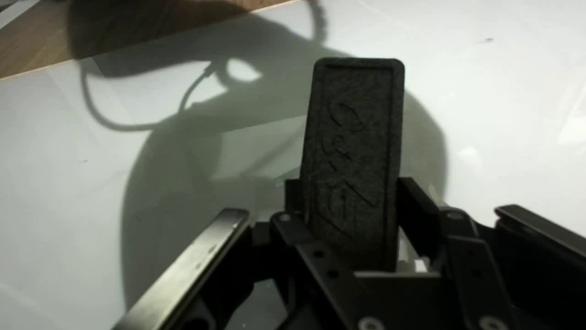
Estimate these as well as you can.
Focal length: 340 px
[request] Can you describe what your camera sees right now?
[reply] A dark, rounded rectangular block with raised markings on its face stands upright between my gripper's black jaws. Behind it is a glossy white surface with large shadows across it, and a brown wood-like area shows at the top left.
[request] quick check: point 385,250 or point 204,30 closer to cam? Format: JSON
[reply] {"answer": "point 385,250"}
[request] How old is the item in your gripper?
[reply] I can't tell its age from this photo.
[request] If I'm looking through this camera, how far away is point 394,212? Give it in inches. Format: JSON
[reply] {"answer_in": 6.1}
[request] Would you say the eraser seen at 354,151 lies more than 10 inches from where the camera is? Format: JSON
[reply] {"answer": false}
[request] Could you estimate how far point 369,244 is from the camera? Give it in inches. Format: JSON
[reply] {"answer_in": 6.0}
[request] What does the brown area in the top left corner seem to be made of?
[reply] It looks like wood or a wood-effect material.
